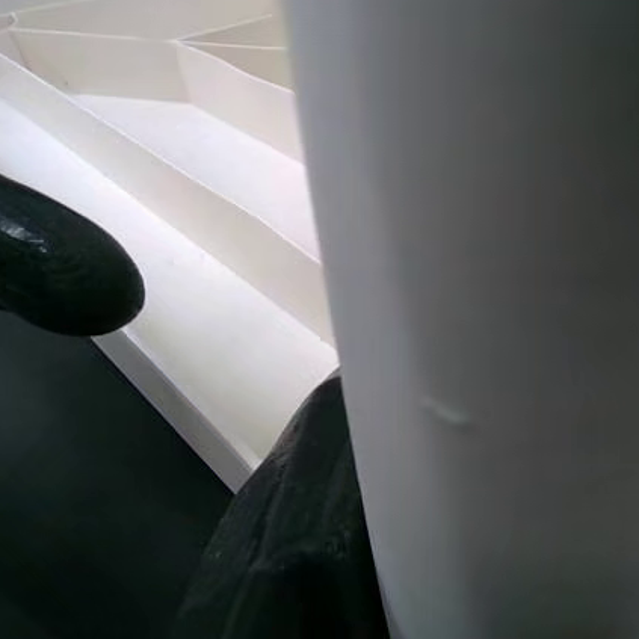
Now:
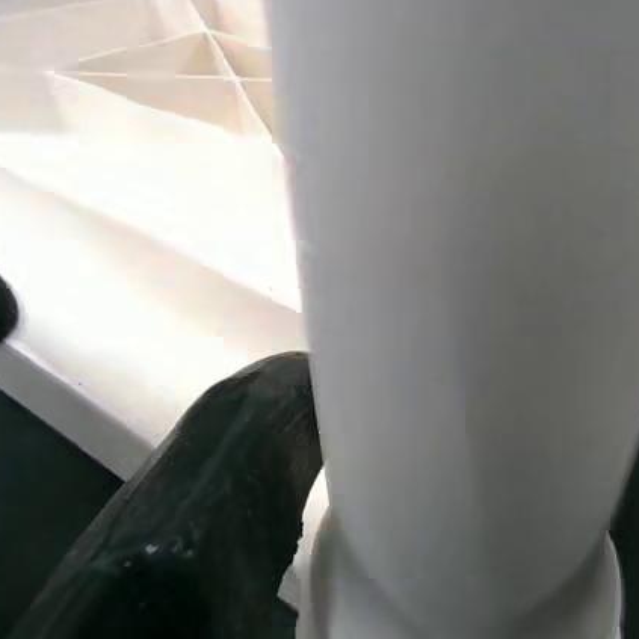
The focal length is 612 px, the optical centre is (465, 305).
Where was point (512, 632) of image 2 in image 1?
out of view
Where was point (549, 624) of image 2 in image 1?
out of view
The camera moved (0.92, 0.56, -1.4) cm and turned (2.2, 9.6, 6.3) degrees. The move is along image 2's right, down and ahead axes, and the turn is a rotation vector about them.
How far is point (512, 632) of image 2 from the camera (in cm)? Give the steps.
Same point in image 1: out of view, so can't triangulate
Depth ≈ 7.3 cm
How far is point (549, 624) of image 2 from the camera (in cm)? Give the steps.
Same point in image 1: out of view, so can't triangulate
Depth ≈ 7.5 cm
